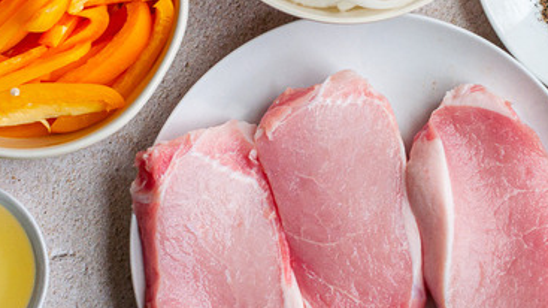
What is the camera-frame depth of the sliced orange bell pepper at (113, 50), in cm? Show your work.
Opposite edges: (146, 3), (73, 83)
Physical size across the line of sight: about 5.7 cm
Size in pixels = sqrt((146 - 73)^2 + (83 - 3)^2) = 108 px
Focal length: about 1630 px
Depth = focal length * physical size / size in pixels = 1630 * 5.7 / 108 = 86.0 cm
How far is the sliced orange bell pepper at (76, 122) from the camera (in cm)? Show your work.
Opposite edges: (50, 124), (107, 117)
Physical size across the line of sight: about 3.0 cm
Size in pixels = sqrt((107 - 50)^2 + (124 - 117)^2) = 57 px
Depth = focal length * physical size / size in pixels = 1630 * 3.0 / 57 = 85.8 cm
